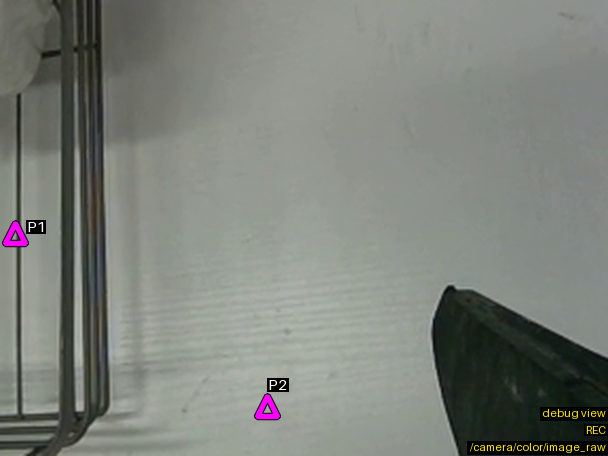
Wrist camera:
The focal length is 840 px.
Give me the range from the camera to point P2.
402 mm
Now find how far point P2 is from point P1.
163 mm
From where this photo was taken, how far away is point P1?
435 mm
